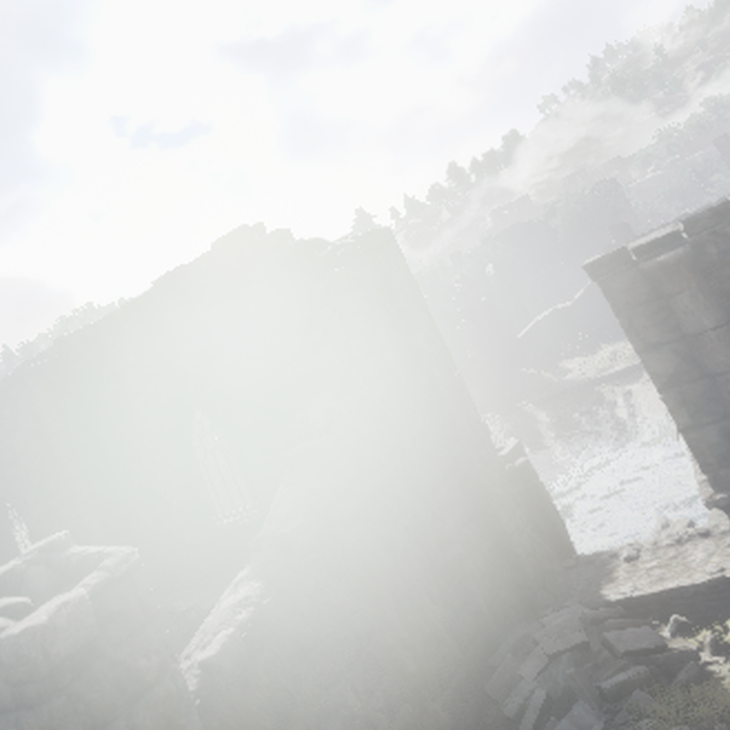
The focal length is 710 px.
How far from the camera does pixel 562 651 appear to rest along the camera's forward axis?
11437 millimetres

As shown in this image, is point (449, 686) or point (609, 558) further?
point (609, 558)

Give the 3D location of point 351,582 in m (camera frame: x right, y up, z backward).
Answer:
(-0.28, -2.82, -10.00)

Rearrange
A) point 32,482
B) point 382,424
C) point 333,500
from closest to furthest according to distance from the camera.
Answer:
1. point 333,500
2. point 382,424
3. point 32,482

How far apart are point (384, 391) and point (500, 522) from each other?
3.36m

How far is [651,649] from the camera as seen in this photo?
11313mm

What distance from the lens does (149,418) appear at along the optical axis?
17.6m

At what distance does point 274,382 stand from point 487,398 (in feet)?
110

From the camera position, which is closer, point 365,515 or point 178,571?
point 365,515

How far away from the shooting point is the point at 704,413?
37.9ft

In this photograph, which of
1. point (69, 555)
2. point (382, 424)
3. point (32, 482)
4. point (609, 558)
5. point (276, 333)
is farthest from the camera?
point (32, 482)

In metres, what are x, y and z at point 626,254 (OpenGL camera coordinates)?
(3.81, 1.73, -11.45)

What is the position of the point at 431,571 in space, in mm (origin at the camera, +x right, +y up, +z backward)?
(891, -3123, -11941)

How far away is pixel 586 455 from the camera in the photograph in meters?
36.7

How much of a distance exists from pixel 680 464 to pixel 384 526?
23.1 m

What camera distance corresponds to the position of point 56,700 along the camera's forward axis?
214 inches

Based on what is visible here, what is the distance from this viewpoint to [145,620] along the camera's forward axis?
6.38m

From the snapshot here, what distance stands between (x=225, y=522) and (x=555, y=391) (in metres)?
29.7

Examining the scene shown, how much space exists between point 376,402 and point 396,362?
1.27 meters

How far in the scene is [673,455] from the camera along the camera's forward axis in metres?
32.2

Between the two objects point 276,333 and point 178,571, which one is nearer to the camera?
point 276,333

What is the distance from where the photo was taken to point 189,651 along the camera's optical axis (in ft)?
25.6

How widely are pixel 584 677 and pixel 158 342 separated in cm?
1098
